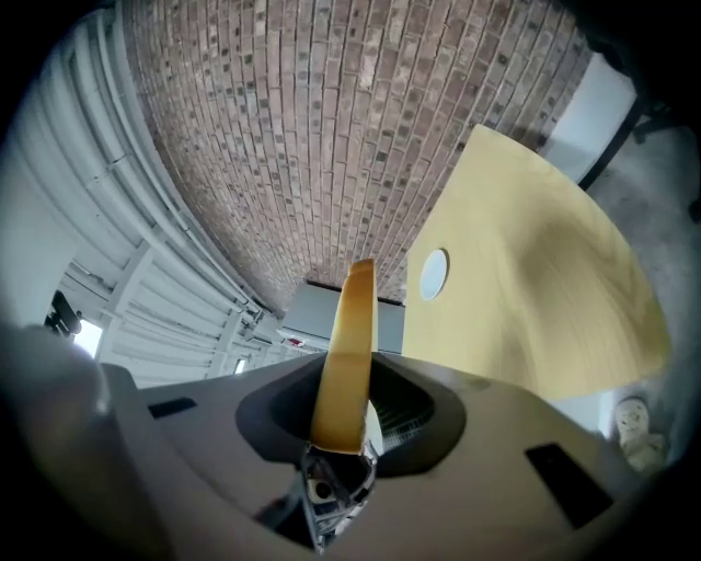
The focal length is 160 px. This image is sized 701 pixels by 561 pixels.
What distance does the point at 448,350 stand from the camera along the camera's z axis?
1.070ft

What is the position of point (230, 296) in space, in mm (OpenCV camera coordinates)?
(-1855, 312, 2201)

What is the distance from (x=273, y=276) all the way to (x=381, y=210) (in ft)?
5.510

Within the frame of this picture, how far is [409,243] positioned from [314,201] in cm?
66.2

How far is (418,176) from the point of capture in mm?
676

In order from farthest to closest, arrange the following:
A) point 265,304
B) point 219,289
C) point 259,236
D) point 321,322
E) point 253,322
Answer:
point 265,304 > point 253,322 > point 219,289 > point 321,322 > point 259,236

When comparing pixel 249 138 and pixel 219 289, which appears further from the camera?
pixel 219 289

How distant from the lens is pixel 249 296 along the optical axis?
2857 millimetres

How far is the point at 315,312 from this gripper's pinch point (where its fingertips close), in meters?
1.633

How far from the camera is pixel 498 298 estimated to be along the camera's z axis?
0.736 ft

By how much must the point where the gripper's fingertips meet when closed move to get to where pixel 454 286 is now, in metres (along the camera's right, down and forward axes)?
(0.262, -0.027, 0.266)

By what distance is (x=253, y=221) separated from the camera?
3.905 feet

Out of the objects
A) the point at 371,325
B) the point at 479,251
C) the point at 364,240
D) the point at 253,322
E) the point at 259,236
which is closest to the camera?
the point at 371,325

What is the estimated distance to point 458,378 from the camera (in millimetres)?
66

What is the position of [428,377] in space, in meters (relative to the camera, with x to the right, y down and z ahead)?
(0.037, 0.049, 0.069)

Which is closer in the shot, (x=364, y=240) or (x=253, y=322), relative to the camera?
(x=364, y=240)

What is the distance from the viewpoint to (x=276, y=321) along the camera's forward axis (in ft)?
13.670

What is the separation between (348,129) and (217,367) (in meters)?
3.752

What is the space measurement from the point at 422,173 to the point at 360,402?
85.8cm

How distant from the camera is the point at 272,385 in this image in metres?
0.061

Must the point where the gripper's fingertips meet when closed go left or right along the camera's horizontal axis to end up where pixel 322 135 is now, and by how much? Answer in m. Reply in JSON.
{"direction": "left", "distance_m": 0.121}

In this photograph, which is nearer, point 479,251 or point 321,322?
point 479,251

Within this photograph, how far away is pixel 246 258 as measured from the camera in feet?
5.759

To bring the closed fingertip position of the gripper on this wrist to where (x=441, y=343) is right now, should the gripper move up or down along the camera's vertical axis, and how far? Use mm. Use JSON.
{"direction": "down", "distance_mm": 113}

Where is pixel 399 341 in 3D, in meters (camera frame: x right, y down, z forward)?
(0.489, 0.669, 1.595)

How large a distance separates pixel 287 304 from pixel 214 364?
72.29 inches

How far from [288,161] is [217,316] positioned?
2940 millimetres
